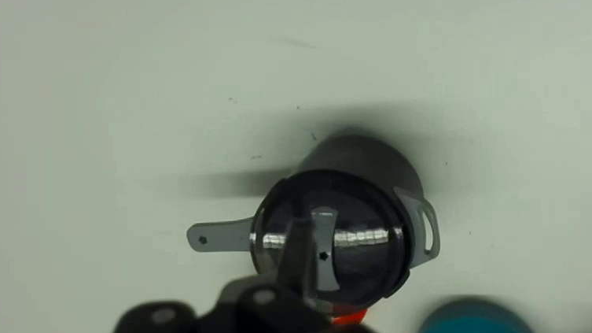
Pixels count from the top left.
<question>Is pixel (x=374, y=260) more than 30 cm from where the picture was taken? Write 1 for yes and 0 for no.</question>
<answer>1</answer>
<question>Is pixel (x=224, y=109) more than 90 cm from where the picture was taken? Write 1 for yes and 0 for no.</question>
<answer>0</answer>
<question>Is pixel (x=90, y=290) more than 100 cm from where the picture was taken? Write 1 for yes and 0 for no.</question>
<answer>0</answer>
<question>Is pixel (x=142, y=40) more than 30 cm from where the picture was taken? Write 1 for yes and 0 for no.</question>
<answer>1</answer>
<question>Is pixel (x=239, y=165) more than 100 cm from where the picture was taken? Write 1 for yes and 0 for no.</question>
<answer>0</answer>
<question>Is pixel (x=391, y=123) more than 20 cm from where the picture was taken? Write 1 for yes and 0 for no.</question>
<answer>1</answer>
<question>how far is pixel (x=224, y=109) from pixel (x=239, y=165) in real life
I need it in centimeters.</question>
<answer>The distance is about 5.2 cm.</answer>
